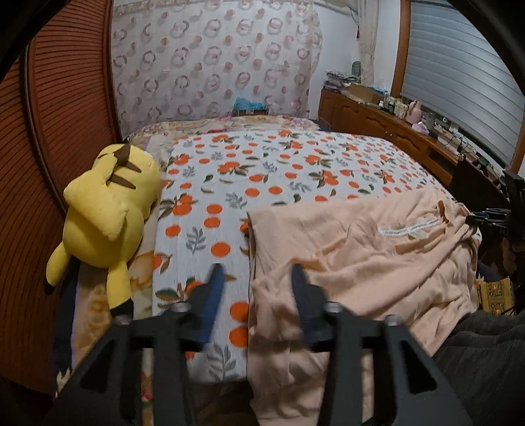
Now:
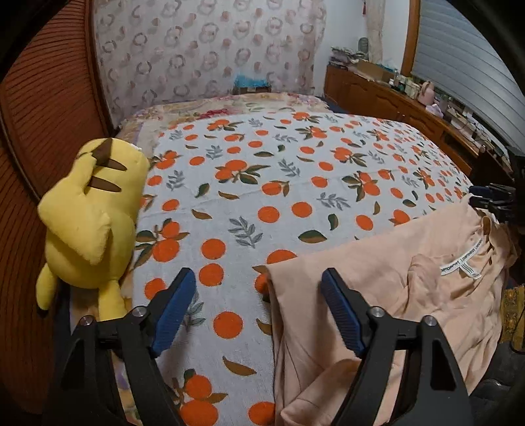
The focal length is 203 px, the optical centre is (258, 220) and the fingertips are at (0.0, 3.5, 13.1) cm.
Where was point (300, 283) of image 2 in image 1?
[266, 219]
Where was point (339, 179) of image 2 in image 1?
[306, 174]
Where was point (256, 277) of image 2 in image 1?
[241, 224]
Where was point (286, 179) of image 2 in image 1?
[266, 173]
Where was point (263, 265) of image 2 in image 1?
[246, 218]
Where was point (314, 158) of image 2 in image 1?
[289, 161]
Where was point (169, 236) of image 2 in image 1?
[184, 202]
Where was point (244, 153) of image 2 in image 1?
[239, 157]
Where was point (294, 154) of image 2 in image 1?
[275, 159]
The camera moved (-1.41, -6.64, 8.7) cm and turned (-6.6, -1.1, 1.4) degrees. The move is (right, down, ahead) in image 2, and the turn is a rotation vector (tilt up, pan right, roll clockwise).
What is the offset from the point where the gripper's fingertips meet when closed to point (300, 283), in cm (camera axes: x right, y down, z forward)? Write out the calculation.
Match in image 1: (266, 219)
Lens distortion: small
Corrected for the turn = (266, 219) rotated by (6.6, 1.1, -1.4) degrees = (270, 195)
Shift in y = 195 - 283 = -88 px
Pixels from centre = 195 - 220 = -25 px
Depth = (focal length * move down - pixels from centre * move ahead) / shift = (203 * (-6.64) - (-25) * 8.7) / (-88) = (-1347.92 - (-217.5)) / (-88) = -1130.42 / (-88) = 12.8 cm
Right of the camera ≈ 2.8 cm
Down from the camera ≈ 4.2 cm
Offset = (right, down, depth) - fingertips = (2.8, 4.2, 12.8) - (0.0, 3.5, 13.1) = (2.8, 0.7, -0.3) cm
Would closing now pinch that exact spot? maybe
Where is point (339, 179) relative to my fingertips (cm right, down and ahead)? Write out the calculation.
Match in image 1: (306, 174)
Lens distortion: small
Corrected for the turn = (306, 174) rotated by (6.6, 1.1, -1.4) degrees = (310, 147)
Shift in y = 147 - 179 = -32 px
Pixels from centre = 147 - 220 = -73 px
Depth = (focal length * move down - pixels from centre * move ahead) / shift = (203 * (-6.64) - (-73) * 8.7) / (-32) = (-1347.92 - (-635.1)) / (-32) = -712.82 / (-32) = 22.3 cm
Right of the camera ≈ 9.6 cm
Down from the camera ≈ -4.8 cm
Offset = (right, down, depth) - fingertips = (9.6, -4.8, 22.3) - (0.0, 3.5, 13.1) = (9.6, -8.3, 9.2) cm
Would closing now pinch that exact spot? no
